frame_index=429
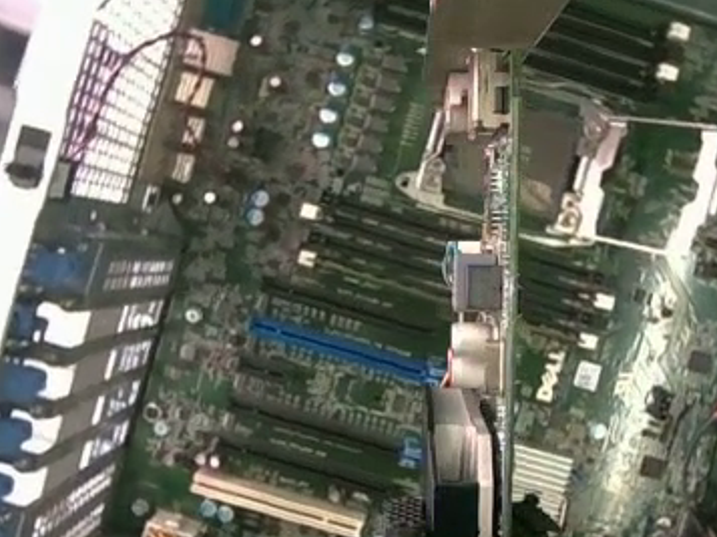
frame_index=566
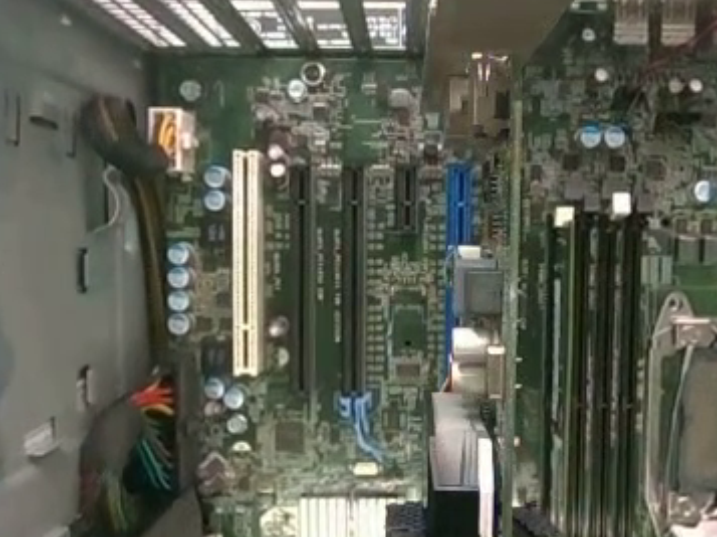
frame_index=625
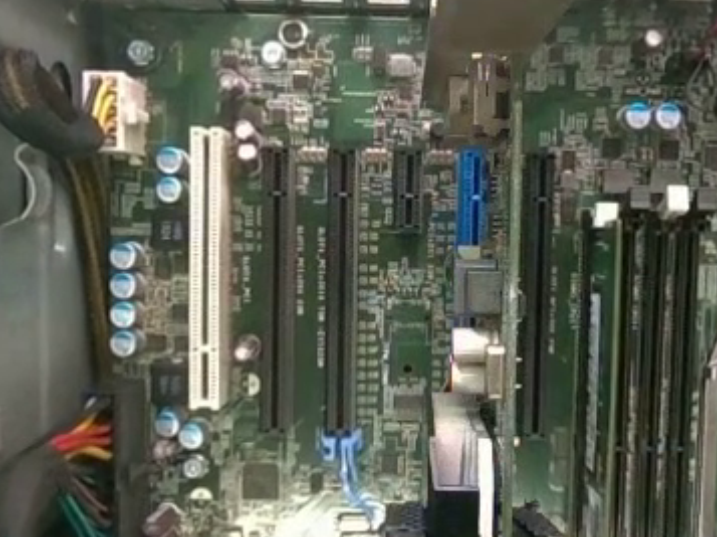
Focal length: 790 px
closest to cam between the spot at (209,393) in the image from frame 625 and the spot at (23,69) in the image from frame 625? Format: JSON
{"value": "spot at (23,69) in the image from frame 625"}
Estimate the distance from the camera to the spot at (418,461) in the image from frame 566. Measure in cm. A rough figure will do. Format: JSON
{"value_cm": 32}
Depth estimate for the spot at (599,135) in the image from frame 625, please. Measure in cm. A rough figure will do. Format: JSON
{"value_cm": 25}
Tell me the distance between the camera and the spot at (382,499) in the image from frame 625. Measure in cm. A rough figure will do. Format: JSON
{"value_cm": 26}
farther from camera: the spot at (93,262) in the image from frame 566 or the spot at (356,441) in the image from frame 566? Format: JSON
{"value": "spot at (356,441) in the image from frame 566"}
